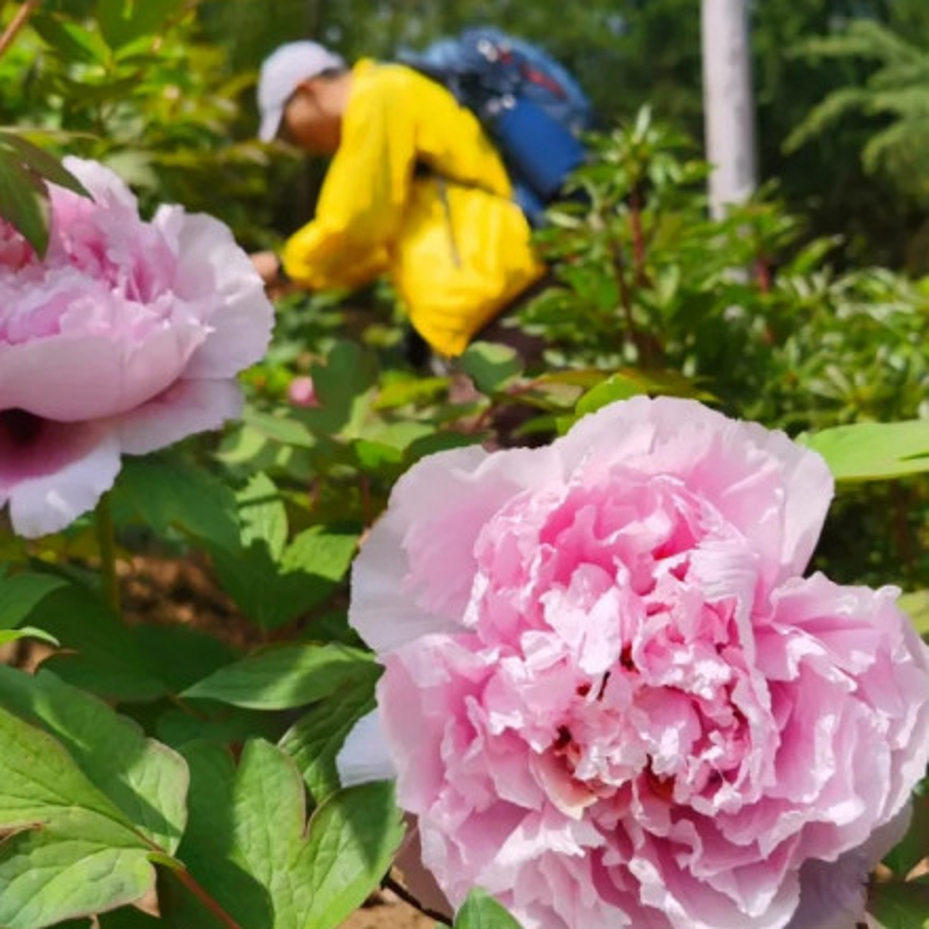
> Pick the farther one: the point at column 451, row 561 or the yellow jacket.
It's the yellow jacket.
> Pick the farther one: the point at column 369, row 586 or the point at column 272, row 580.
It's the point at column 272, row 580.
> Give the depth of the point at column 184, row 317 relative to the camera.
I'd say 2.22 m.
